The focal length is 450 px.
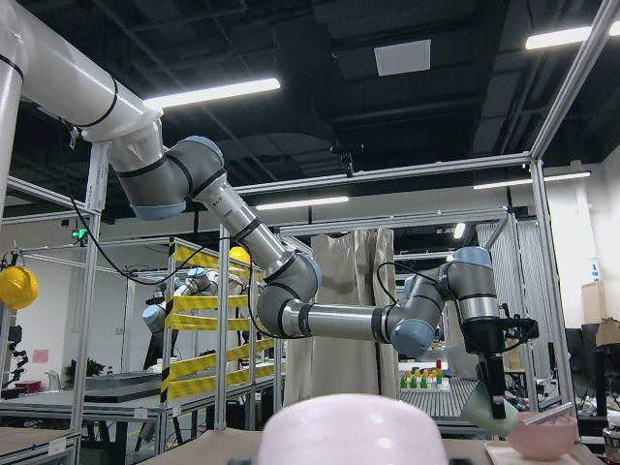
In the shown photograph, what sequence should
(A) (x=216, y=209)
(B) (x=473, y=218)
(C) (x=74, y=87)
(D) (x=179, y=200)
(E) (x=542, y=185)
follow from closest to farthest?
(C) (x=74, y=87) < (D) (x=179, y=200) < (A) (x=216, y=209) < (E) (x=542, y=185) < (B) (x=473, y=218)

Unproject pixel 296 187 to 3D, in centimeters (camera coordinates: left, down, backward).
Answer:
(5.6, -17.1, -176.0)

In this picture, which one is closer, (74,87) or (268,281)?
(74,87)

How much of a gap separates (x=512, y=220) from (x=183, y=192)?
1.624m

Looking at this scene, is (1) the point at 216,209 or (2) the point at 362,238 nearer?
(1) the point at 216,209

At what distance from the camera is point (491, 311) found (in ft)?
2.838

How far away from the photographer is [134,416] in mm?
2407

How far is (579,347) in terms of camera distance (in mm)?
2414

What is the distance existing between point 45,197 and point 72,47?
3.752 ft

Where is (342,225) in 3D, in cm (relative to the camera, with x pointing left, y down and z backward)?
(-16.0, -3.0, -228.8)

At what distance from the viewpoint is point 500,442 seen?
1.358m

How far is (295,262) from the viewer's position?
1.164 meters

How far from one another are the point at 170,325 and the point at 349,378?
106.9cm

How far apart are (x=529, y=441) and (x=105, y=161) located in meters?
1.231

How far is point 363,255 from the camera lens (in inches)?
87.33

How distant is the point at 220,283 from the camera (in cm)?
178.1

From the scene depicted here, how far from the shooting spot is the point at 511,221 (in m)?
2.104

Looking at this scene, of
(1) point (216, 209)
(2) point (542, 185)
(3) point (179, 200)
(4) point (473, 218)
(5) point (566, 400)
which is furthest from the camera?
(4) point (473, 218)

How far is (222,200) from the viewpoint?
1.142 metres

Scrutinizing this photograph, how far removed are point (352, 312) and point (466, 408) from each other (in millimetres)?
294

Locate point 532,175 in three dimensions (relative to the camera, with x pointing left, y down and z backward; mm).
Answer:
(-758, -190, -1536)

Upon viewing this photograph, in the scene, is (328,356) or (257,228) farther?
(328,356)

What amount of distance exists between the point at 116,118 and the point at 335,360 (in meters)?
1.665
